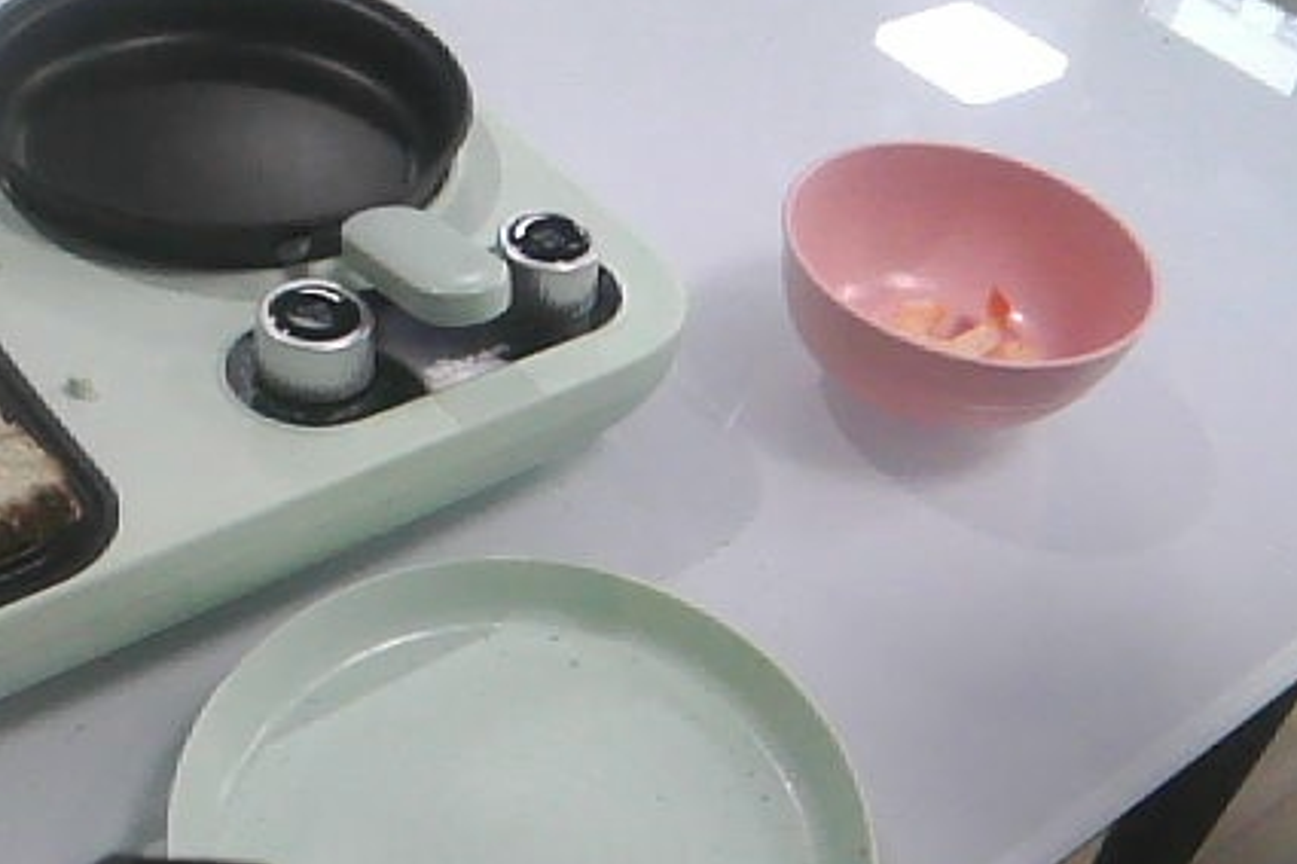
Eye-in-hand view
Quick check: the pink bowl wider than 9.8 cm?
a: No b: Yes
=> b: Yes
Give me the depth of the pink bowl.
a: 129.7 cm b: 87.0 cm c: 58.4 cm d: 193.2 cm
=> c: 58.4 cm
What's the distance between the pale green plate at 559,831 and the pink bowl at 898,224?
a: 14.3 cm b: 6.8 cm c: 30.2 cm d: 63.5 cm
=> c: 30.2 cm
